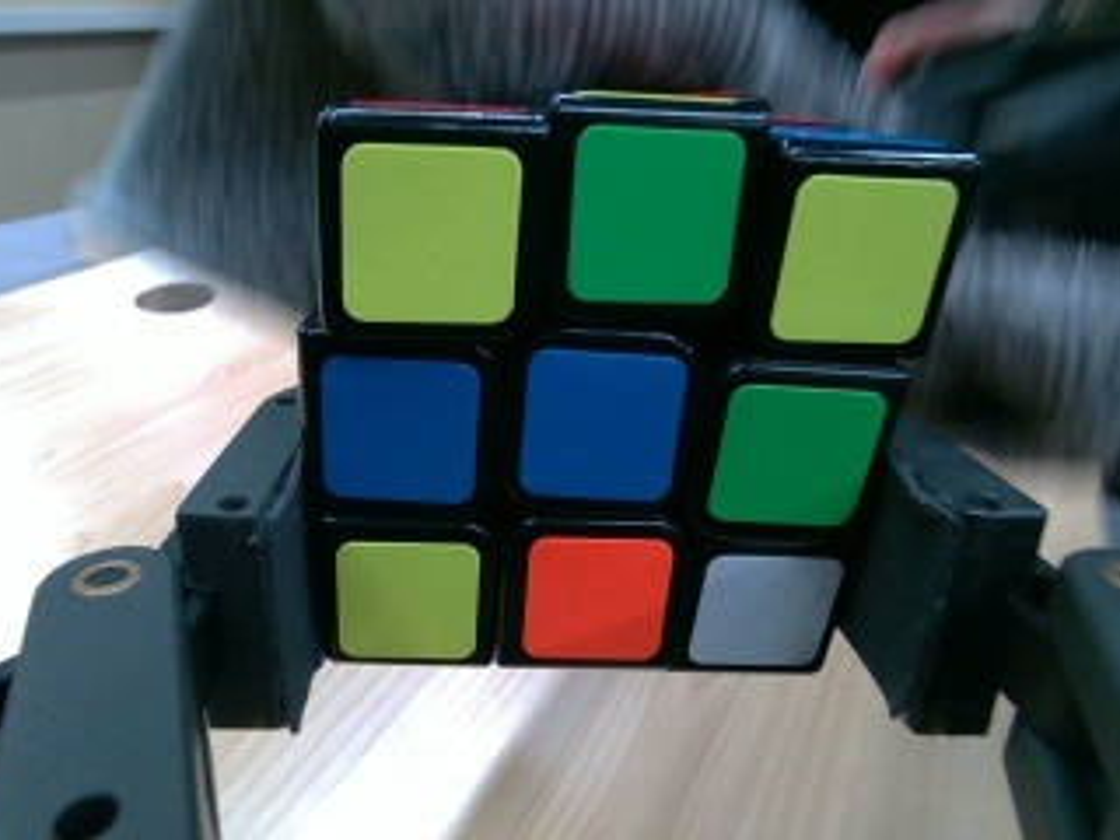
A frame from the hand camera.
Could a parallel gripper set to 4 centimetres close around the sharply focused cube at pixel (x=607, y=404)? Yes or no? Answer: no
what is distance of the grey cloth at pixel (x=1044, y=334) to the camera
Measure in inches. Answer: 5.6
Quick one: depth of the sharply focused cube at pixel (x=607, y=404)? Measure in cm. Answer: 7.8
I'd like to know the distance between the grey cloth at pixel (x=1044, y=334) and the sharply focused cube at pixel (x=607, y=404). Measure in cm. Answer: 11.5
